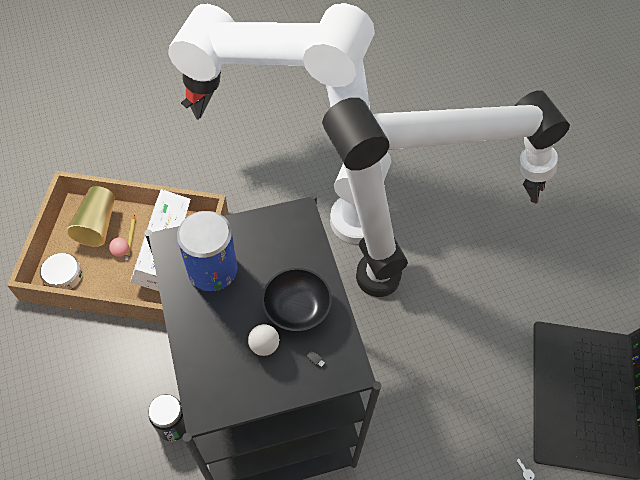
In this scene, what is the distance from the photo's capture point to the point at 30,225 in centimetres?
163.2

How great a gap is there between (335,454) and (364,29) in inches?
31.50

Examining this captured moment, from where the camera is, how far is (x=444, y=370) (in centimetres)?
147.8

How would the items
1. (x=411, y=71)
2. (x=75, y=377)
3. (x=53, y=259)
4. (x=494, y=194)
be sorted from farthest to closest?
(x=411, y=71), (x=494, y=194), (x=53, y=259), (x=75, y=377)

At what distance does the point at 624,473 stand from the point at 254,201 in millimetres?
981

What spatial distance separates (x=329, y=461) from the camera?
1.367 metres

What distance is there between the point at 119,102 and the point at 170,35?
268 mm

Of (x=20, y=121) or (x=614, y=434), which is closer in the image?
(x=614, y=434)

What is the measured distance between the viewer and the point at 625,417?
142.4cm

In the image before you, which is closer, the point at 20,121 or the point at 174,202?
the point at 174,202

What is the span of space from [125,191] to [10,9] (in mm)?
776

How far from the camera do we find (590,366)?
1477 millimetres

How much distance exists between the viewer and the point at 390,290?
1.541m

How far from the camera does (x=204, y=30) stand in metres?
1.266

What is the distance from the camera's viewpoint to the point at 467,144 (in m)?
1.784

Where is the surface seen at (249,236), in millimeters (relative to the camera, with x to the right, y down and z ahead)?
(-108, -5, 1076)

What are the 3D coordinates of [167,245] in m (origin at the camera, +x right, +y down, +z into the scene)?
(-0.232, 0.008, 1.065)
